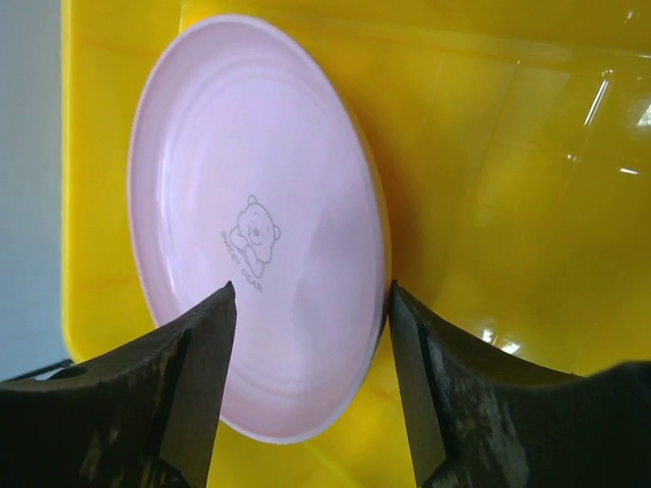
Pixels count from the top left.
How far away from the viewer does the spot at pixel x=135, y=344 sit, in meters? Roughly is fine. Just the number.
0.09
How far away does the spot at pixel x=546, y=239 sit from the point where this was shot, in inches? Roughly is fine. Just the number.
5
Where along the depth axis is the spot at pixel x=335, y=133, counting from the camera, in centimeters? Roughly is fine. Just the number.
17
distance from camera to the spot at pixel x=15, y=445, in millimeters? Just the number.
50
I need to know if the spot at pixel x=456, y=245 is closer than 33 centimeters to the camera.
yes
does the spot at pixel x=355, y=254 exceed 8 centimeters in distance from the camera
yes
